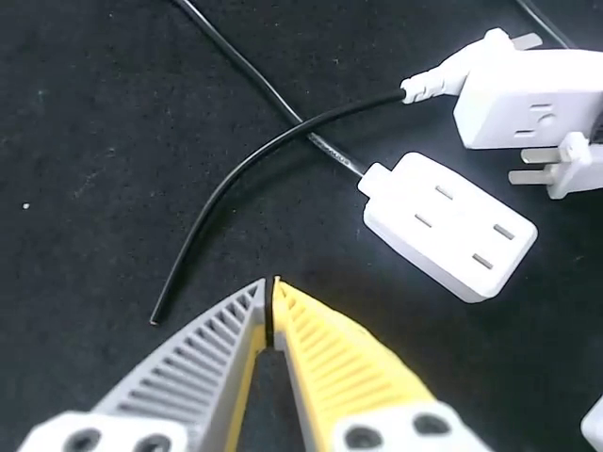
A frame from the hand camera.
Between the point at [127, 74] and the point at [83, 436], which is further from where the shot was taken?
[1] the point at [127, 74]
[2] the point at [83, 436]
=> 1
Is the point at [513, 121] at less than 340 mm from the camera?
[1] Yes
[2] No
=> 1
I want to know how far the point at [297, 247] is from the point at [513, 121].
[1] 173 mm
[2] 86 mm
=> 2
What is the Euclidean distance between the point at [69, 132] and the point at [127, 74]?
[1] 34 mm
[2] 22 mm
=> 1
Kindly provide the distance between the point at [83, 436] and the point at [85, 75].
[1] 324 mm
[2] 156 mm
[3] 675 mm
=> 2
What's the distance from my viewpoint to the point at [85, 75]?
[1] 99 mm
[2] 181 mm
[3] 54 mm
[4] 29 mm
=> 2
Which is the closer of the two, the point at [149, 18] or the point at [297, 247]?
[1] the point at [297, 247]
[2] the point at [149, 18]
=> 1
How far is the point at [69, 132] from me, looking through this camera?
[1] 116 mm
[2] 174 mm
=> 2
